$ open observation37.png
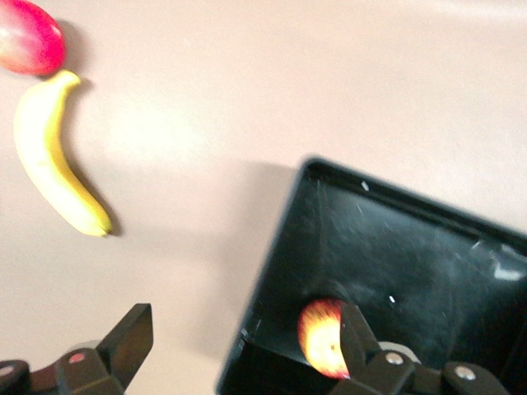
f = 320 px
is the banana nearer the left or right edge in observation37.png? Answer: left
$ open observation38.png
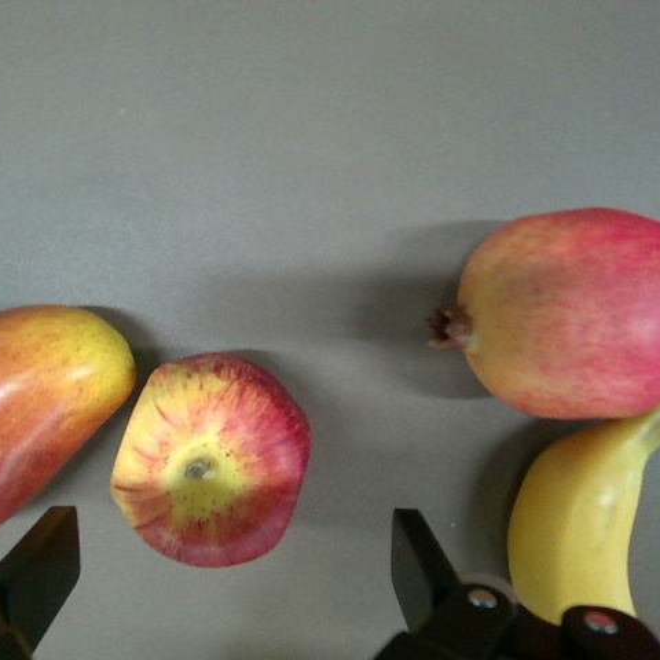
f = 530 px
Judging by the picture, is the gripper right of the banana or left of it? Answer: left
